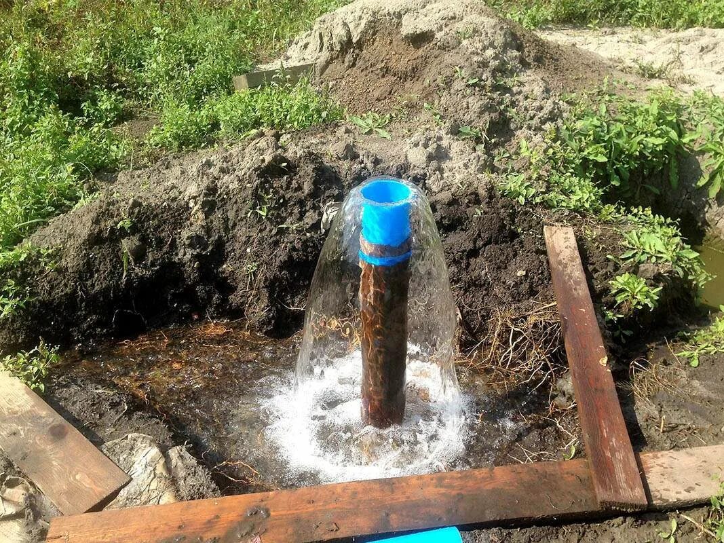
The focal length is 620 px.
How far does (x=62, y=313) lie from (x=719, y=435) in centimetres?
355

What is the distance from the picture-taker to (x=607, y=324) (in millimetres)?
3479

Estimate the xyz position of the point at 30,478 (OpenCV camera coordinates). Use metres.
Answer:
(-1.35, 0.84, 2.53)

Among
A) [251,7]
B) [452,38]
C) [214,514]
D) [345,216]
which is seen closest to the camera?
[214,514]

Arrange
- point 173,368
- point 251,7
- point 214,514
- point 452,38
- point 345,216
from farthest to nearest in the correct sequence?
point 251,7 > point 452,38 > point 173,368 > point 345,216 > point 214,514

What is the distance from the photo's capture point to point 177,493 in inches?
100

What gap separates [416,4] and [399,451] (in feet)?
12.8

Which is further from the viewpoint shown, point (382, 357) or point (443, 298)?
point (443, 298)

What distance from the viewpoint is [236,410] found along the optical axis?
3316 mm

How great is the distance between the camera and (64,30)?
631cm

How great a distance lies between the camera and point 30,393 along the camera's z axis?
289 centimetres

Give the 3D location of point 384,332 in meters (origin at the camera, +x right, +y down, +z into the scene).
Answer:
(0.09, 0.25, 2.57)

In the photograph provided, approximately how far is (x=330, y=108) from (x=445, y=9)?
4.36ft

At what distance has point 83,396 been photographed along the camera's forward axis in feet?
10.2

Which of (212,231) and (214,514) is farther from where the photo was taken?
(212,231)

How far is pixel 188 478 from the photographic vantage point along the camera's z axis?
8.55 ft

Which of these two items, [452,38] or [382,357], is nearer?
[382,357]

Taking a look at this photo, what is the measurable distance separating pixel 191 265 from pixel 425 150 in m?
1.70

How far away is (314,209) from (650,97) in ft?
9.41

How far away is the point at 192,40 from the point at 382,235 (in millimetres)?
4563

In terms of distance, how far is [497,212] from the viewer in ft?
12.5

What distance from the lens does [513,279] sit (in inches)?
141

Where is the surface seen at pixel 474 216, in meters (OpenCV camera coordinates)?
(0.70, -0.34, 3.80)
